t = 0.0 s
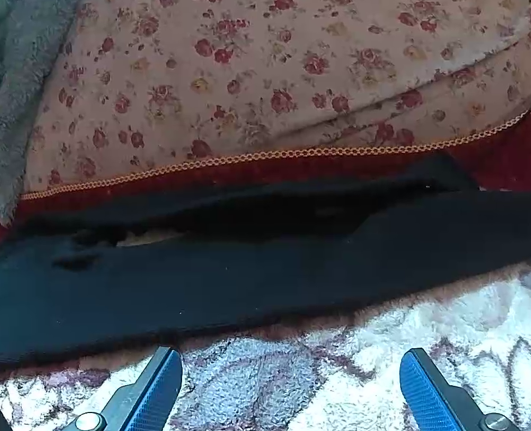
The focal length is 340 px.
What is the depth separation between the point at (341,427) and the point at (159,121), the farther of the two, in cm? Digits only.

28.1

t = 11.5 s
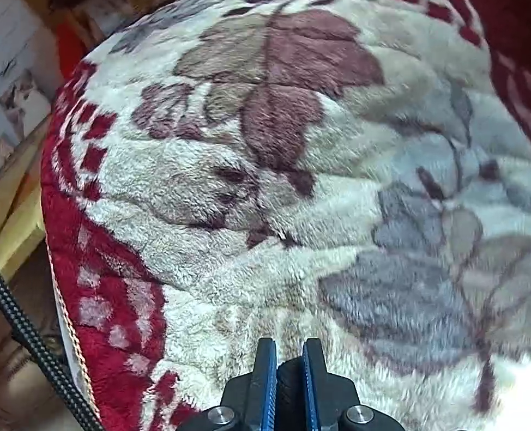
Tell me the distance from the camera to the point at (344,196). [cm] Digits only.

21.0

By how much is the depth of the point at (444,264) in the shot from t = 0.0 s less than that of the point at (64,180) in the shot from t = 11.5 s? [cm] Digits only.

4.8

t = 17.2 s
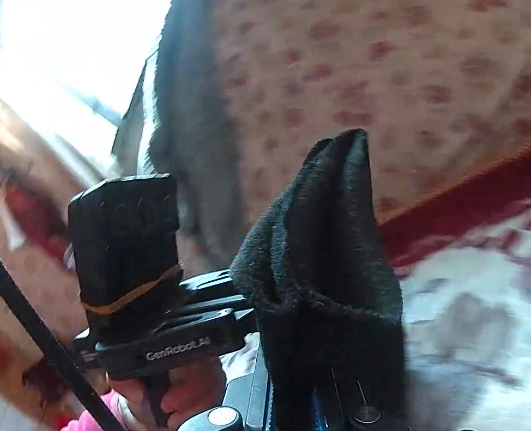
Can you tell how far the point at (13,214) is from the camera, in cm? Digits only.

126.2

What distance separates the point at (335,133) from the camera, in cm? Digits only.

50.0

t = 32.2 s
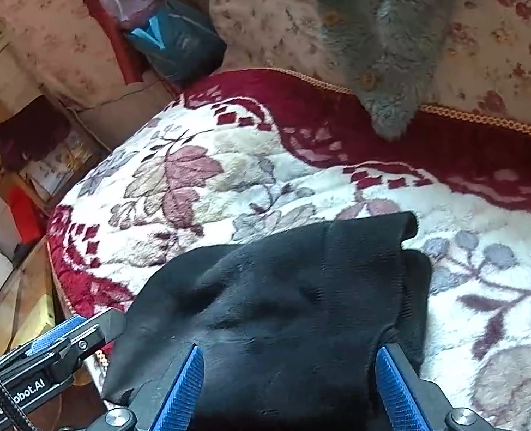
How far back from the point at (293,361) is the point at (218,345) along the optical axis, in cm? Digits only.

5.9

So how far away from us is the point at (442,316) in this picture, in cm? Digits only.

19.3

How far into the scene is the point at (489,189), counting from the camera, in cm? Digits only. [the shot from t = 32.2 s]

27.1

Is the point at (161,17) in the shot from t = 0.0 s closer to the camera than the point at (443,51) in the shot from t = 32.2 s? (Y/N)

N

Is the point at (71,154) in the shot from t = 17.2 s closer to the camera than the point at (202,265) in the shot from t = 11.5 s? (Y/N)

N

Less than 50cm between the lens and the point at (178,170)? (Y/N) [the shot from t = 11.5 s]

Y

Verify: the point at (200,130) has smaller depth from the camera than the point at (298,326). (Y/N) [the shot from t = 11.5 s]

N

